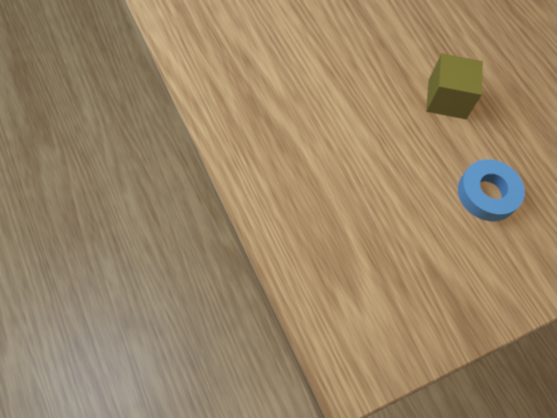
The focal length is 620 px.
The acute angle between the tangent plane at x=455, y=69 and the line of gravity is 90 degrees.
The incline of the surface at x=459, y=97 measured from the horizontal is 90 degrees.
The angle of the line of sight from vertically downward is 27 degrees.
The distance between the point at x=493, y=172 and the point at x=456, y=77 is 117 millimetres.
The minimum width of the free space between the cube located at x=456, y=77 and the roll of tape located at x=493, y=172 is 67 millimetres.
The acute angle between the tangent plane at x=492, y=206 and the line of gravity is 90 degrees.
